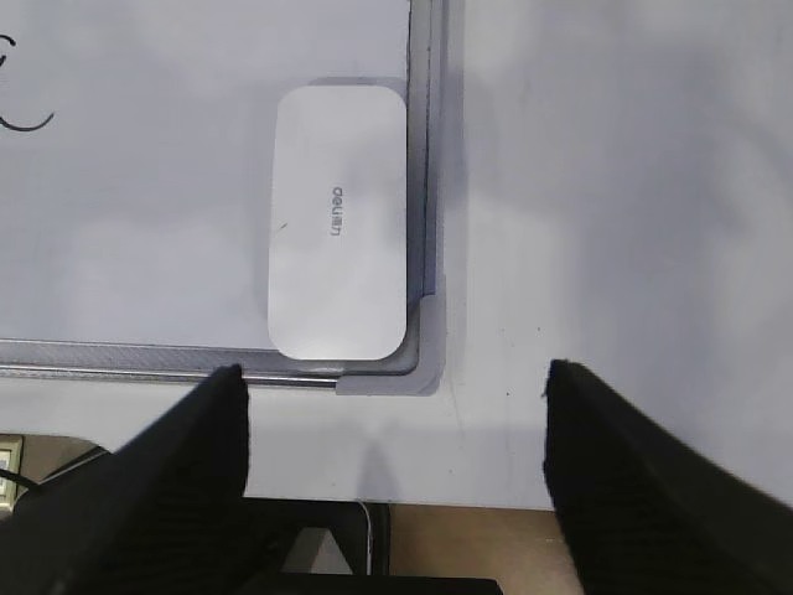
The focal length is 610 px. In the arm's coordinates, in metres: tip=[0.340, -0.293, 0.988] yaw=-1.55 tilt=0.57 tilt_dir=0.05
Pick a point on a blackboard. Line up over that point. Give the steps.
Blackboard: at (426, 186)
Going straight down, the gripper lands at: (392, 380)
Offset right in the image ≈ 0.018 m
Offset up in the image ≈ 0.096 m
Image right, in the arm's axes = (cos(yaw), sin(yaw)) = (cos(-1.55), sin(-1.55)) = (0.021, -1.000)
Image up, in the arm's axes = (-sin(yaw), cos(yaw)) = (1.000, 0.021)
Move = offset right × image right + offset up × image up = 0.018 × (0.021, -1.000) + 0.096 × (1.000, 0.021) = (0.096, -0.016) m
Target = tip + move = (0.340, -0.293) + (0.096, -0.016) = (0.436, -0.309) m
Distance to move = √(0.096² + (-0.016)²) = 0.097 m
Lined up already (within 0.02 m)? 0.097 ≥ 0.02, so no
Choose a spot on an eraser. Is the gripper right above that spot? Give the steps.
Eraser: at (337, 223)
Going straight down, the gripper lands at: (392, 380)
Offset right in the image ≈ -0.024 m
Offset up in the image ≈ 0.070 m
Image right, in the arm's axes = (cos(yaw), sin(yaw)) = (cos(-1.55), sin(-1.55)) = (0.021, -1.000)
Image up, in the arm's axes = (-sin(yaw), cos(yaw)) = (1.000, 0.021)
Move = offset right × image right + offset up × image up = -0.024 × (0.021, -1.000) + 0.070 × (1.000, 0.021) = (0.069, 0.025) m
Target = tip + move = (0.340, -0.293) + (0.069, 0.025) = (0.409, -0.268) m
Distance to move = √(0.069² + 0.025²) = 0.073 m
Lined up (within 0.02 m)? 0.073 ≥ 0.02, so no
